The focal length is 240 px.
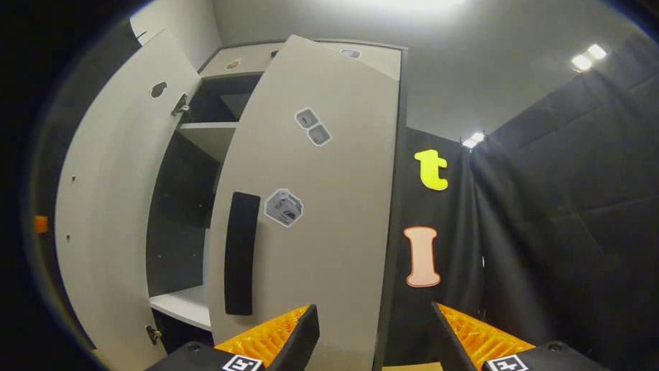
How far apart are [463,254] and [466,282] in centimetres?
16.0

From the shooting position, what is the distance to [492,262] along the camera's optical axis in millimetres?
807

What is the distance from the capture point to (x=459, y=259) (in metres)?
0.906

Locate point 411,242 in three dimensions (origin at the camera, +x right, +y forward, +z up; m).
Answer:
(0.355, 0.931, -0.283)

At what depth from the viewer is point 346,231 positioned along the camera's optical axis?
33.7 cm

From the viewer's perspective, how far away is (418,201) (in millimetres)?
1046

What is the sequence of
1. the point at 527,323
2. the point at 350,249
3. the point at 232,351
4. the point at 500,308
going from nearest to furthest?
the point at 232,351 < the point at 350,249 < the point at 527,323 < the point at 500,308

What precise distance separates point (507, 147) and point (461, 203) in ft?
1.392

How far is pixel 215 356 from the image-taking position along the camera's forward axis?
63 mm

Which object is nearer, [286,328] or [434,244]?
[286,328]

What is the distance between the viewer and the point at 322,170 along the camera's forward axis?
0.354 meters

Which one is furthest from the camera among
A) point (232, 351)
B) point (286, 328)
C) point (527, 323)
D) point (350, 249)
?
point (527, 323)

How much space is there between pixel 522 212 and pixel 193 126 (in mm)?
1208

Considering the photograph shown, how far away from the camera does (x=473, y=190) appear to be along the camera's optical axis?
109.6 cm

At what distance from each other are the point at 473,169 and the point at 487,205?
0.302 metres

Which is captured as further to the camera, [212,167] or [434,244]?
[434,244]

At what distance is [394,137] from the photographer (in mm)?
404

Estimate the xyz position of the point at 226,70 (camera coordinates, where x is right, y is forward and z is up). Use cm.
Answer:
(-29.4, 50.8, 35.3)

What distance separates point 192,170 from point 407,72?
2.105 ft

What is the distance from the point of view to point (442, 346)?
8.8cm

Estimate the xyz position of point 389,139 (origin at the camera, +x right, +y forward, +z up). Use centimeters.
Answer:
(10.5, 40.0, 9.6)

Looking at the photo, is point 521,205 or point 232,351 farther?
point 521,205

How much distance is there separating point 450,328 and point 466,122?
5.083 feet
